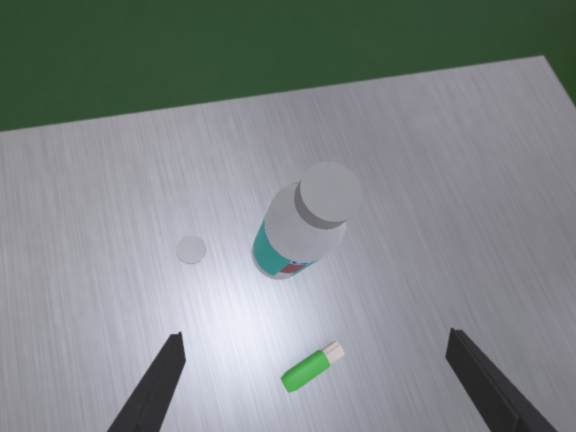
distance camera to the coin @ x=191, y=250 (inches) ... 10.4
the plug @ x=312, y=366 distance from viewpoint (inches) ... 9.6
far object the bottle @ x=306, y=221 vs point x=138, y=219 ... point x=138, y=219
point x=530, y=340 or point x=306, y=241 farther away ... point x=530, y=340
